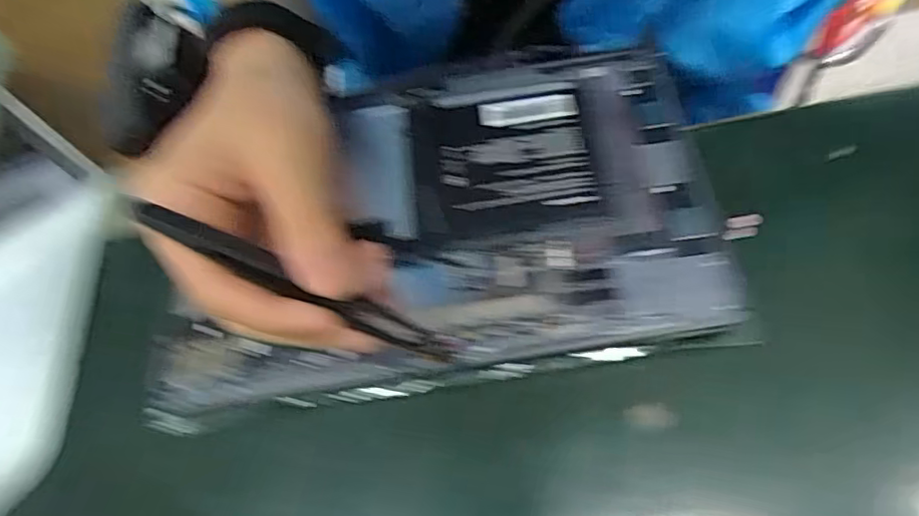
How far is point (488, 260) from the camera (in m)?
0.291
